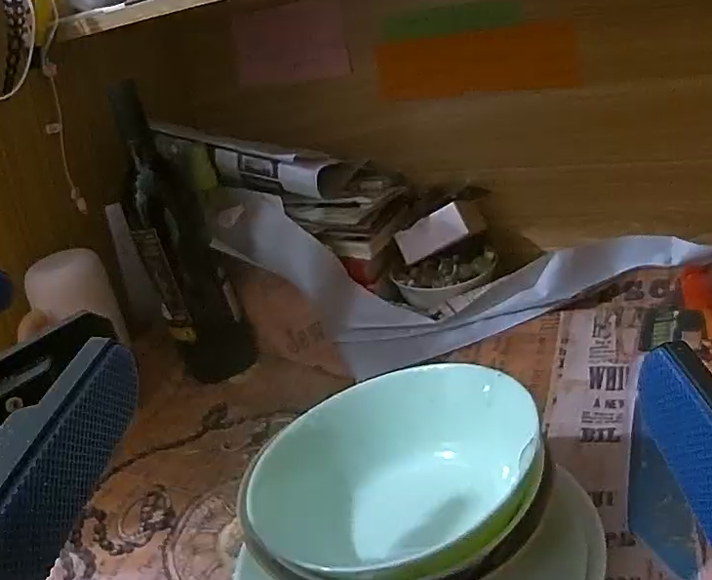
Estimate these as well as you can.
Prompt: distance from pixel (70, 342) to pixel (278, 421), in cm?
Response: 35 cm.

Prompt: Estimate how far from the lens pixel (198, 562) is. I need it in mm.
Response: 350 mm.

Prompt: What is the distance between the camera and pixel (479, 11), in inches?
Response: 20 in.

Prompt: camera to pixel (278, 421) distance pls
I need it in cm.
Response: 48 cm.

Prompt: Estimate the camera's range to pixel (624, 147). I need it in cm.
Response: 52 cm.

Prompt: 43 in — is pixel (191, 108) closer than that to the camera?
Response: Yep.

